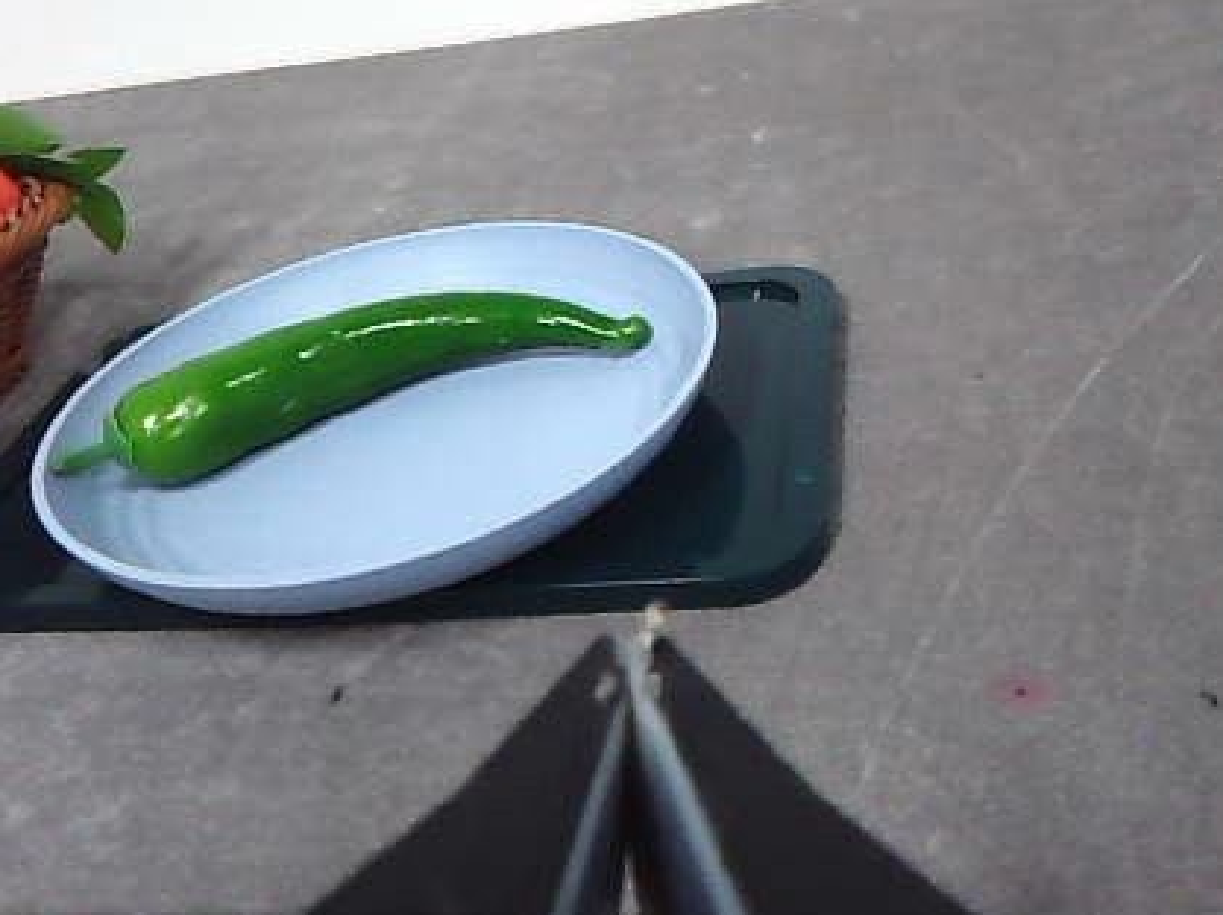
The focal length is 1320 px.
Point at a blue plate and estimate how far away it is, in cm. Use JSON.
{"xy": [403, 491], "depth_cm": 37.6}
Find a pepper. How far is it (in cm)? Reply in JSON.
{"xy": [359, 376], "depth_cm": 40.9}
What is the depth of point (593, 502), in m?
0.333
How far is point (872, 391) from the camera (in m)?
0.388
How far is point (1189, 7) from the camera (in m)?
0.599
